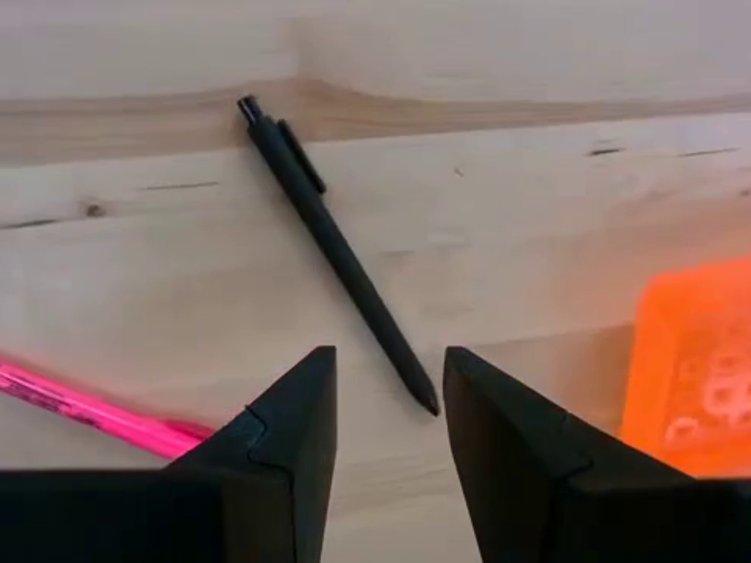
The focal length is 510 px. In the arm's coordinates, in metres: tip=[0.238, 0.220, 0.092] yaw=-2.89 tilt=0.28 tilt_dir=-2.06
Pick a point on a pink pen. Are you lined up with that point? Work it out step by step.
Pink pen: at (168, 438)
Where the gripper would land: (332, 301)
Error right in the picture: about -0.065 m
Error up in the picture: about -0.051 m
Picture right, in the arm's axes = (cos(yaw), sin(yaw)) = (cos(-2.89), sin(-2.89)) = (-0.969, -0.249)
Picture up, in the arm's axes = (-sin(yaw), cos(yaw)) = (0.249, -0.969)
Move = error right * picture right + error up * picture up = -0.065 * (-0.969, -0.249) + (-0.051) * (0.249, -0.969) = (0.050, 0.066) m
Target = tip + move = (0.238, 0.220) + (0.050, 0.066) = (0.288, 0.286) m
Distance to move = sqrt(0.050^2 + 0.066^2) = 0.083 m
Lined up (within 0.02 m)? 0.083 >= 0.02, so no
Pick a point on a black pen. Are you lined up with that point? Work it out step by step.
Black pen: at (273, 135)
Where the gripper would land: (332, 301)
Error right in the picture: about -0.022 m
Error up in the picture: about 0.062 m
Picture right, in the arm's axes = (cos(yaw), sin(yaw)) = (cos(-2.89), sin(-2.89)) = (-0.969, -0.249)
Picture up, in the arm's axes = (-sin(yaw), cos(yaw)) = (0.249, -0.969)
Move = error right * picture right + error up * picture up = -0.022 * (-0.969, -0.249) + 0.062 * (0.249, -0.969) = (0.037, -0.055) m
Target = tip + move = (0.238, 0.220) + (0.037, -0.055) = (0.275, 0.165) m
Distance to move = sqrt(0.037^2 + (-0.055)^2) = 0.066 m
Lined up (within 0.02 m)? 0.066 >= 0.02, so no
